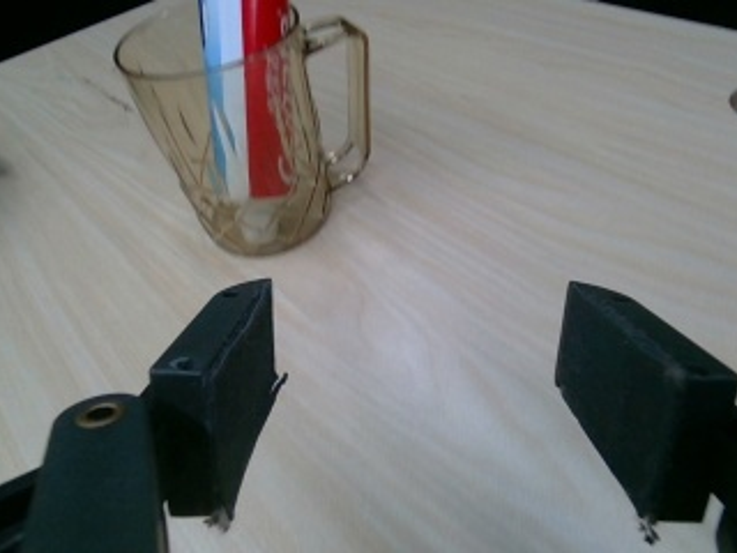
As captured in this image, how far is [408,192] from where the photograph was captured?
0.914 feet

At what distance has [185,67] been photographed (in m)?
0.234

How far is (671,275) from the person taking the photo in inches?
8.76

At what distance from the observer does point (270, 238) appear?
9.97 inches

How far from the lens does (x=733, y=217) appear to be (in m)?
0.240

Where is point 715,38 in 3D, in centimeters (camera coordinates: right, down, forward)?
(24.5, -16.9, 35.1)

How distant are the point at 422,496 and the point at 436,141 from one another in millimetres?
208

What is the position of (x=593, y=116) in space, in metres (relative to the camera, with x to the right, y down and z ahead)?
(0.137, -0.098, 0.305)

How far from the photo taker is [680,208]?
0.248 meters

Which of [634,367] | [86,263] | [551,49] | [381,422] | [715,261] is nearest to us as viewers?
[634,367]

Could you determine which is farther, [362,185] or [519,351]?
[362,185]

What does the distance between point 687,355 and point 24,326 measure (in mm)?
280

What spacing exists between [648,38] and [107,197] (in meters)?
0.388

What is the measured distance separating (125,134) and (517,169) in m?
0.269

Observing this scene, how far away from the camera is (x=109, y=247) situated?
277mm

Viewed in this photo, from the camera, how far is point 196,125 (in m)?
0.211

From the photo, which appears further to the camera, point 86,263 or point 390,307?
point 86,263

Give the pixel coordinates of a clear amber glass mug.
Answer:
(247, 139)
